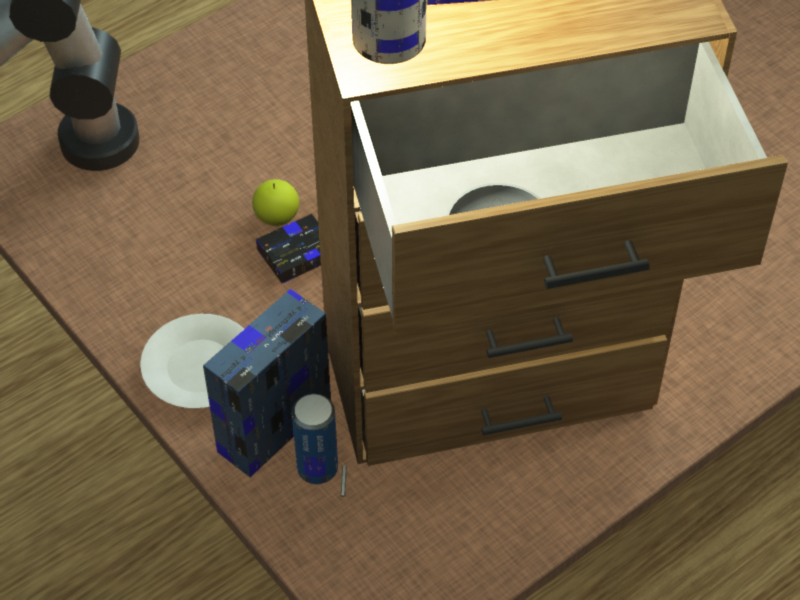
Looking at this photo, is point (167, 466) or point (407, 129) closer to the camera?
point (407, 129)

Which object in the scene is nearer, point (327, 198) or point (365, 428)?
point (327, 198)

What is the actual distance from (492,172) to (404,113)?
0.130m

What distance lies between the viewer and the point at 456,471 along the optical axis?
212.3 centimetres

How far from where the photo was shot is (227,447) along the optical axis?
2104 mm

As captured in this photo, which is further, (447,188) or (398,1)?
(447,188)

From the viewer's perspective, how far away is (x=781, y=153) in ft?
8.077

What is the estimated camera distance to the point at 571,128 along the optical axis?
5.810 ft

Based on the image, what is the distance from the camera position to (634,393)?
213.0cm

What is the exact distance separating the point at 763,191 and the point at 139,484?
161.3 cm

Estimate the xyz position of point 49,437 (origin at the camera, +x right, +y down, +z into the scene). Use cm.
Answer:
(-63.1, 24.7, 298.1)

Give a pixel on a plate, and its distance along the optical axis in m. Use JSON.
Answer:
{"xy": [185, 357], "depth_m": 2.229}

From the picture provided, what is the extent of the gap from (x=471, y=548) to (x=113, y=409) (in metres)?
1.146

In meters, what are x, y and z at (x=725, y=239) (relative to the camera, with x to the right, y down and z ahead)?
(0.322, -0.060, 1.638)

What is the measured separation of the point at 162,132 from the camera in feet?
8.169

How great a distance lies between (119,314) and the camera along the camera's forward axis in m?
2.279

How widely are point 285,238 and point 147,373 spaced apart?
0.285 m

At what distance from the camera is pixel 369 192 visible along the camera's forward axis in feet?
5.389
